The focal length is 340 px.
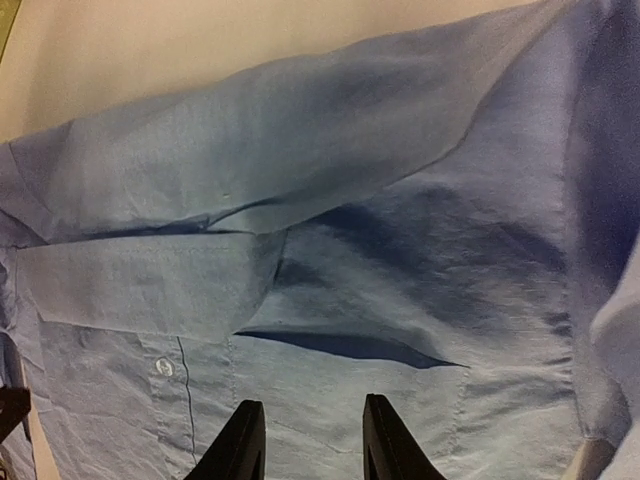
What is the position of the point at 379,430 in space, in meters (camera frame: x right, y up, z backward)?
(0.017, -0.047, -0.076)

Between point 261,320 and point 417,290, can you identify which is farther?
point 261,320

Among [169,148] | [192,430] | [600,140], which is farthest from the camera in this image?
[192,430]

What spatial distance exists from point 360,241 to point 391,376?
6.3 cm

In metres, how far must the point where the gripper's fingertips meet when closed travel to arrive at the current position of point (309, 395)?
0.068

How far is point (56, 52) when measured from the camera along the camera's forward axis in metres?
0.211

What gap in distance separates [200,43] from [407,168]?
0.133 metres

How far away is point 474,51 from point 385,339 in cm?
13.5

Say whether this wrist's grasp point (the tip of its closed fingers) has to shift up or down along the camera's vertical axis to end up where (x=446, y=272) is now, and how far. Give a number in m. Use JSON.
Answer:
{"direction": "up", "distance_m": 0.039}

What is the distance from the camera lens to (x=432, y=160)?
13.6cm

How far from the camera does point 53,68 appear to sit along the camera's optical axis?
0.211m

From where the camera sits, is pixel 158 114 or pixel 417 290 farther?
pixel 158 114

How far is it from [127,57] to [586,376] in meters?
0.316

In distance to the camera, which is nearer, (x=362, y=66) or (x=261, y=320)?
(x=362, y=66)

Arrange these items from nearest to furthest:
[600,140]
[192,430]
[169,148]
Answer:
[600,140]
[169,148]
[192,430]

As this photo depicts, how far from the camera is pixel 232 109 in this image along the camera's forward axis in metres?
0.150

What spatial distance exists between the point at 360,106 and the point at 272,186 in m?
0.051

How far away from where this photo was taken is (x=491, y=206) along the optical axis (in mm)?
129

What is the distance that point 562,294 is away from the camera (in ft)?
0.397

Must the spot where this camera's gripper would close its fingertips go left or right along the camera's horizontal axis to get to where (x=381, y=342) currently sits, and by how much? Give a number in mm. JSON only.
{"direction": "right", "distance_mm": 31}

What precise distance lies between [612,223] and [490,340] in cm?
7.6

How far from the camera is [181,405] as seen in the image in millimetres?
181

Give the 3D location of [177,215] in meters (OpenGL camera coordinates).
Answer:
(-0.067, 0.013, -0.161)

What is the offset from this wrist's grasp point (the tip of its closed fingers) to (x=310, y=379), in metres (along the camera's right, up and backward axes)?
(-0.001, -0.014, -0.063)

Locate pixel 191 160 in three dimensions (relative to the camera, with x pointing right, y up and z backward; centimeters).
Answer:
(-5.8, 3.9, -15.6)

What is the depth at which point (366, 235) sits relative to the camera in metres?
0.145

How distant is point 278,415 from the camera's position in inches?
6.38
